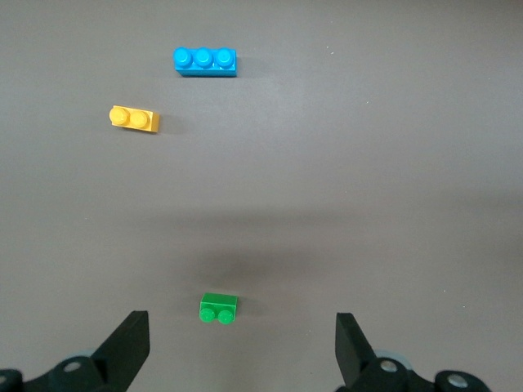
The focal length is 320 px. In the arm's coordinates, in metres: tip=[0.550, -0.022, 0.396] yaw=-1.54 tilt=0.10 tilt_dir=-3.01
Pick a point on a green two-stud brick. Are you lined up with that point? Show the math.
Green two-stud brick: pixel (218, 306)
Going straight down, the gripper lands at: (255, 192)
Offset right in the image ~ -0.070 m
Offset up in the image ~ -0.197 m
Image right, in the arm's axes = (cos(yaw), sin(yaw)) = (cos(-1.54), sin(-1.54)) = (0.031, -1.000)
Image up, in the arm's axes = (-sin(yaw), cos(yaw)) = (1.000, 0.031)
Move = offset right * image right + offset up * image up = -0.070 * (0.031, -1.000) + (-0.197) * (1.000, 0.031) = (-0.199, 0.064) m
New position = tip + move = (0.550, -0.022) + (-0.199, 0.064) = (0.351, 0.042) m
Length of the move = sqrt((-0.199)**2 + 0.064**2) = 0.209 m
Lined up (within 0.02 m)? 0.209 >= 0.02, so no
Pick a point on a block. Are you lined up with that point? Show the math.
Block: pixel (202, 61)
Going straight down, the gripper lands at: (255, 192)
Offset right in the image ~ -0.076 m
Offset up in the image ~ 0.208 m
Image right, in the arm's axes = (cos(yaw), sin(yaw)) = (cos(-1.54), sin(-1.54)) = (0.031, -1.000)
Image up, in the arm's axes = (-sin(yaw), cos(yaw)) = (1.000, 0.031)
Move = offset right * image right + offset up * image up = -0.076 * (0.031, -1.000) + 0.208 * (1.000, 0.031) = (0.206, 0.082) m
New position = tip + move = (0.550, -0.022) + (0.206, 0.082) = (0.756, 0.060) m
Length of the move = sqrt(0.206**2 + 0.082**2) = 0.222 m
Lined up (within 0.02 m)? 0.222 >= 0.02, so no
